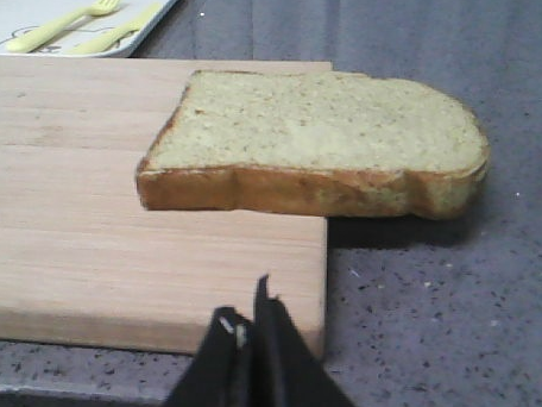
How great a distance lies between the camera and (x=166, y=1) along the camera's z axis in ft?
1.72

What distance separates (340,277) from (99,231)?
96mm

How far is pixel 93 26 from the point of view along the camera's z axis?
0.50m

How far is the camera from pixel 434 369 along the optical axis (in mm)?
191

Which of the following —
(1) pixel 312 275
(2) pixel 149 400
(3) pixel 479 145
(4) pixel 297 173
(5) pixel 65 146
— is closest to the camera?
(2) pixel 149 400

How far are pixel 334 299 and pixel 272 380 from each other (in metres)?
0.14

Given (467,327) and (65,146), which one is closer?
(467,327)

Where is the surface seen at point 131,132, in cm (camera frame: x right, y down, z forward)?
(-7.3, -3.7, 30.1)

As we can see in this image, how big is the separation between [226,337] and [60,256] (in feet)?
0.45

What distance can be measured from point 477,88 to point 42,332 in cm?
30.9

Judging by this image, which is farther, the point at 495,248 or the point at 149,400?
the point at 495,248

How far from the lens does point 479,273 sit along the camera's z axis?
0.23 meters

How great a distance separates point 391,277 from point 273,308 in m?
0.13

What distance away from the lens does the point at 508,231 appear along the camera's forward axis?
255 mm

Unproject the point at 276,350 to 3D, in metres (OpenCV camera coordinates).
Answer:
(0.001, 0.023, 0.093)

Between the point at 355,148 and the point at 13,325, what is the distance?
0.15 metres

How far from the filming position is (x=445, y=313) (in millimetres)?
213

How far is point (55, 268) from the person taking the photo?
0.684 feet

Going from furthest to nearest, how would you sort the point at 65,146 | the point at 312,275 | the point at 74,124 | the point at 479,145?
the point at 74,124 → the point at 65,146 → the point at 479,145 → the point at 312,275

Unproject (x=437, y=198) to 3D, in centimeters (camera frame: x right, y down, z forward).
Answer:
(6.5, -0.2, 23.3)

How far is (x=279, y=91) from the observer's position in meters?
0.30

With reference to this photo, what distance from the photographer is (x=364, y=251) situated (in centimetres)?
24.3
